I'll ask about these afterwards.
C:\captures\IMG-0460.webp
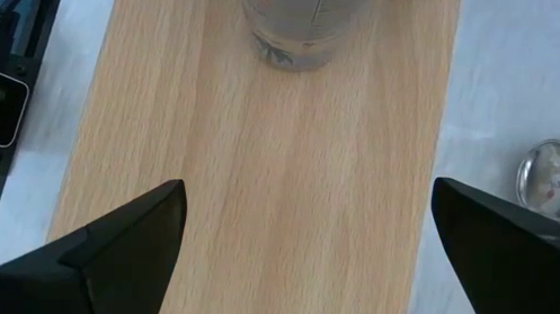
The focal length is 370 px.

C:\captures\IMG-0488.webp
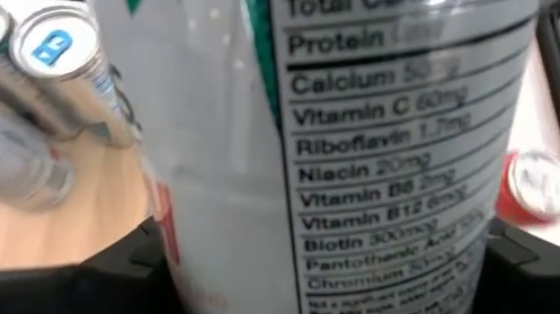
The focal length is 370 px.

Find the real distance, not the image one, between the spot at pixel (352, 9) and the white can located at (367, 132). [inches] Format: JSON {"estimate_in": 0.6}
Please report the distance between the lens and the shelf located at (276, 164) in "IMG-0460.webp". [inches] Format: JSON {"estimate_in": 7.8}
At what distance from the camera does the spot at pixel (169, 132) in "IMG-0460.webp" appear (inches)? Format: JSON {"estimate_in": 7.7}
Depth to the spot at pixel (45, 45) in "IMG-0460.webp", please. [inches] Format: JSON {"estimate_in": 9.5}
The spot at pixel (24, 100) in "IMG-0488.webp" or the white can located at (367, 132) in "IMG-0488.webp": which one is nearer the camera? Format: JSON {"estimate": "white can located at (367, 132) in \"IMG-0488.webp\""}
